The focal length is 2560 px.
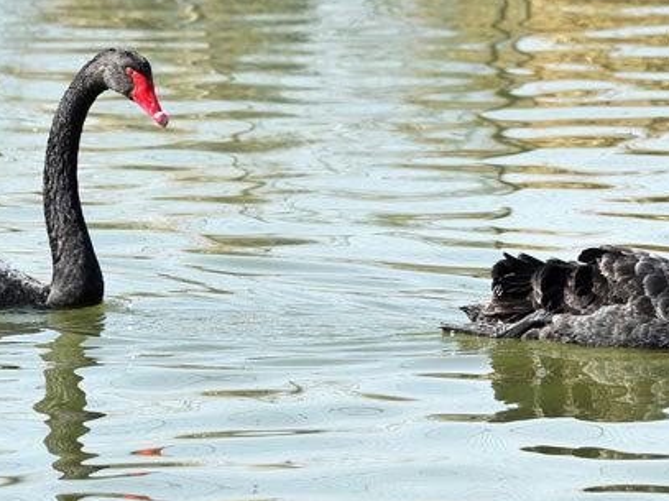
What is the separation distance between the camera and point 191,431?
23.5 feet

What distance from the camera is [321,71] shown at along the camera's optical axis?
42.3 ft

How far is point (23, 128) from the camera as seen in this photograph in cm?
1157

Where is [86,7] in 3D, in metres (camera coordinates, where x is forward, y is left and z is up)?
(14.74, 1.43, 1.40)

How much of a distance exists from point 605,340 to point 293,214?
6.83 feet

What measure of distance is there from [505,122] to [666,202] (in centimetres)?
171

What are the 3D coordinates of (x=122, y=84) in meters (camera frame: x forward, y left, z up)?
(8.50, 0.70, 0.55)

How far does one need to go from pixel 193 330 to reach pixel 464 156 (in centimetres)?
295

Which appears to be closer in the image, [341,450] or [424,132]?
[341,450]

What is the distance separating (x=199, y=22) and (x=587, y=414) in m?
7.11

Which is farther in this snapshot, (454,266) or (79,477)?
(454,266)

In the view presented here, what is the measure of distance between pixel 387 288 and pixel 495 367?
2.87 ft

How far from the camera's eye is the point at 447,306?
8.56m

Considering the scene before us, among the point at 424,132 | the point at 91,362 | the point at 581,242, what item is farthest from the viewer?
the point at 424,132

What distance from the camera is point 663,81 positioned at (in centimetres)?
1269

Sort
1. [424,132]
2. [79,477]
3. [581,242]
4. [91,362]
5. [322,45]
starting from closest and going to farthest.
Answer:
[79,477] < [91,362] < [581,242] < [424,132] < [322,45]

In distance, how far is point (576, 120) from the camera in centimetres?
1174

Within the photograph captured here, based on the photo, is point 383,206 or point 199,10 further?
point 199,10

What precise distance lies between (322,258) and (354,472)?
237 centimetres

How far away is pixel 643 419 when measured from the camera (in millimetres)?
7435

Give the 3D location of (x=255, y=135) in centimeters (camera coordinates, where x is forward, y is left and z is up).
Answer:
(1137, 35, 51)

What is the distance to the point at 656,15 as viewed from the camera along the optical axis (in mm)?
14451

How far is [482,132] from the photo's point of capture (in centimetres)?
1147
